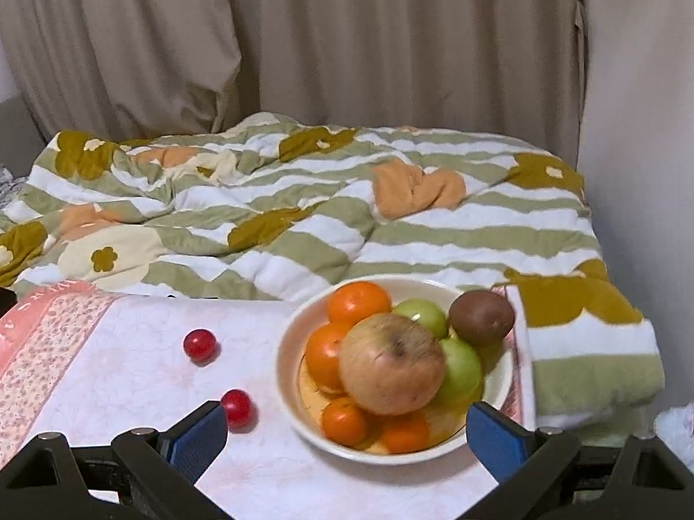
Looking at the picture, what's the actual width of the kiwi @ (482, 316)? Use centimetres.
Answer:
4.9 cm
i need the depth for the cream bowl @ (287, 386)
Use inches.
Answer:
13.8 in
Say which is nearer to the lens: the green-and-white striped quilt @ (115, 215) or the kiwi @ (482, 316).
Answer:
the kiwi
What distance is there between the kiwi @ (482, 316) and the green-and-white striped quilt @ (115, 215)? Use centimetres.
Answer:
99.6 cm
